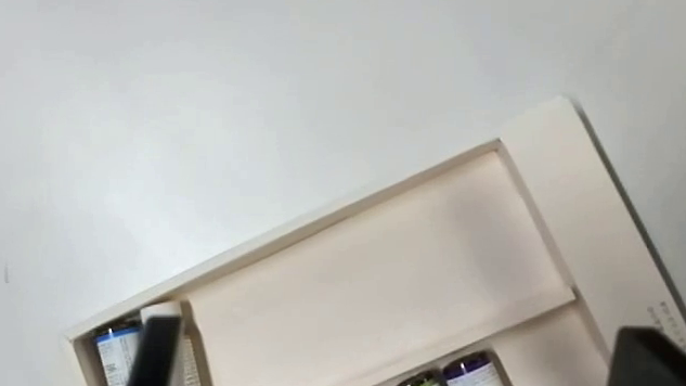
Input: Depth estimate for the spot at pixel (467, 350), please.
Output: I'd say 40.4 centimetres.
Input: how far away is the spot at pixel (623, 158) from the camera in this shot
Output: About 41.5 centimetres.
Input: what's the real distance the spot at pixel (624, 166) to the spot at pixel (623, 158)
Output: I'd say 0.4 centimetres.
